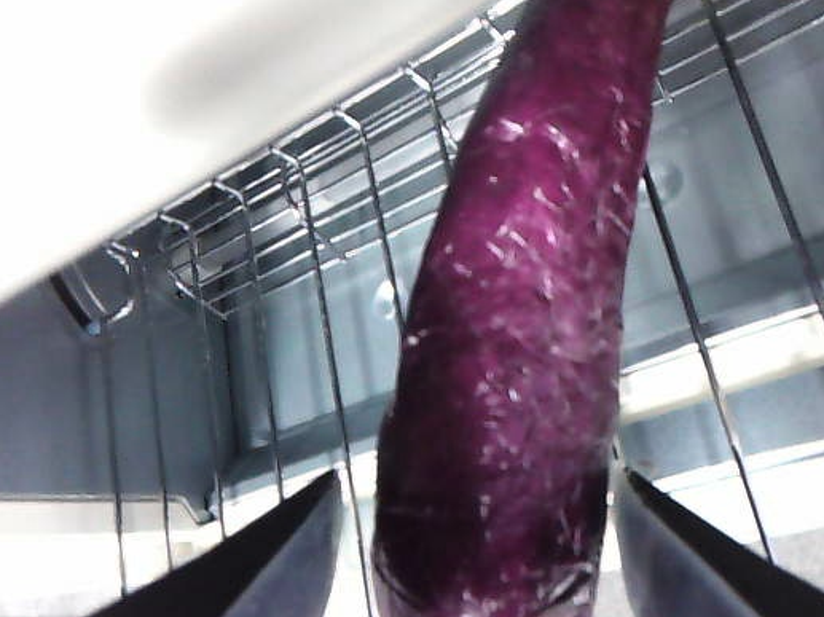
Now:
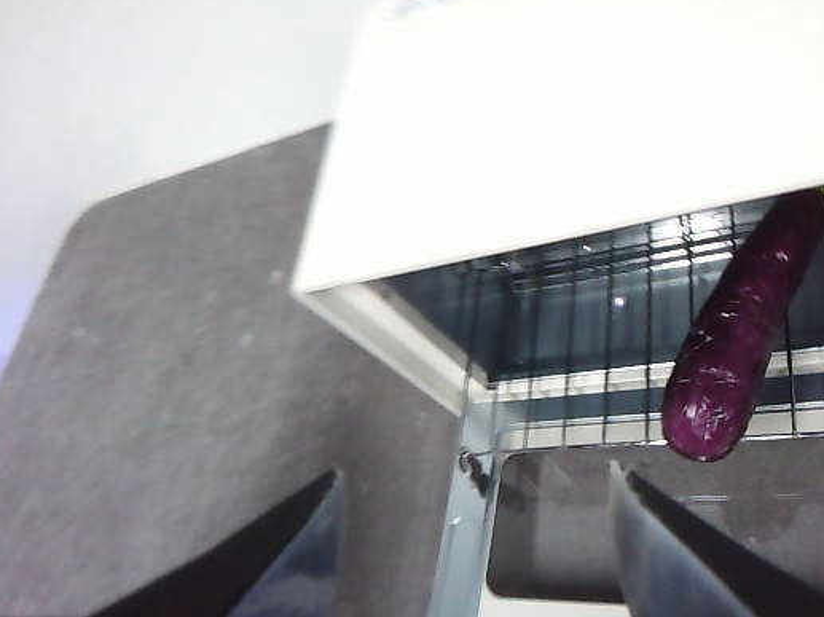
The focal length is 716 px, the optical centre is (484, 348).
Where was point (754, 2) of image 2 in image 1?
out of view
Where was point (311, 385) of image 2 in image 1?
hidden
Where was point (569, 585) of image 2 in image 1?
out of view
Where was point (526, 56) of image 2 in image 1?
out of view
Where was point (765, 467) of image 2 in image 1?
hidden
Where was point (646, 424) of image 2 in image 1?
hidden
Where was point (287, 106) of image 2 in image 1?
out of view
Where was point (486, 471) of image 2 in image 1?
out of view
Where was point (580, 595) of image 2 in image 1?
out of view
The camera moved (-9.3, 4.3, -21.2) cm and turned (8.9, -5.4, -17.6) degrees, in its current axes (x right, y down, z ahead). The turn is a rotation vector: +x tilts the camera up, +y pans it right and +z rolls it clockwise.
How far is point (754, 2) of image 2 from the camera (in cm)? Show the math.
In image 1: out of view, so can't triangulate
Depth ≈ 28.8 cm
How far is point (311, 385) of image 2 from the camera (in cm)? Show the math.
In image 1: hidden, so can't triangulate
Depth ≈ 61.0 cm
